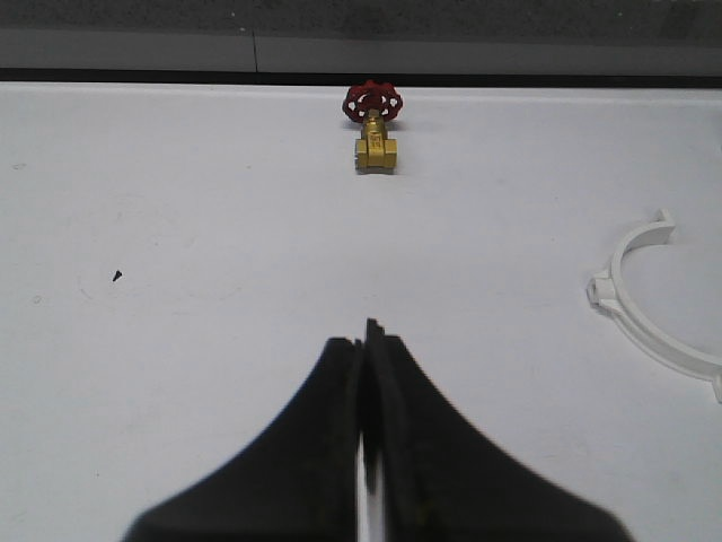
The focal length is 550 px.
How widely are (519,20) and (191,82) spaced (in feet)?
1.019

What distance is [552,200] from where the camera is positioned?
0.455 meters

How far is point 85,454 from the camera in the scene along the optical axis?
12.20 inches

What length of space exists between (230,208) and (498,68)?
29.9 centimetres

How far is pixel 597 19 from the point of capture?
49.2cm

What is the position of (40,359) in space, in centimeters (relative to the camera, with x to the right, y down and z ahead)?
(-19.9, 7.0, 34.5)

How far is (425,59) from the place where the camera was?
533 millimetres

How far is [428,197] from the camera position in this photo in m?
0.452

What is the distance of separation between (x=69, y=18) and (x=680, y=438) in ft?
1.837

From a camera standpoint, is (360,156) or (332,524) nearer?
(332,524)

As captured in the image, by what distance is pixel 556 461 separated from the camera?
12.57 inches

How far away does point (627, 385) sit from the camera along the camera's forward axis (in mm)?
351

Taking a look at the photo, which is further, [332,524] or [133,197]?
[133,197]

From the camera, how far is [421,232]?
1.401 feet

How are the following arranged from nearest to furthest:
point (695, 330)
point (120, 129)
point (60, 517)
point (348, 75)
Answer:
point (60, 517)
point (695, 330)
point (120, 129)
point (348, 75)

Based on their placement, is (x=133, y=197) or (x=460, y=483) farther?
(x=133, y=197)

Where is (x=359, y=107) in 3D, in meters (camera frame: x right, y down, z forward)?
(-0.002, -0.121, 0.486)

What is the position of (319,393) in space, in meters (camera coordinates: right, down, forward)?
(-0.007, 0.025, 0.095)

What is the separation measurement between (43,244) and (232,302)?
148mm

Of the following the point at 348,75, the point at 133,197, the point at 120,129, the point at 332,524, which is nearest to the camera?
the point at 332,524

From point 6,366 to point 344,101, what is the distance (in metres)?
0.318

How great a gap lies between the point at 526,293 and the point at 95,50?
17.04 inches

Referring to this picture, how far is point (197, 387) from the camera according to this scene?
0.338m
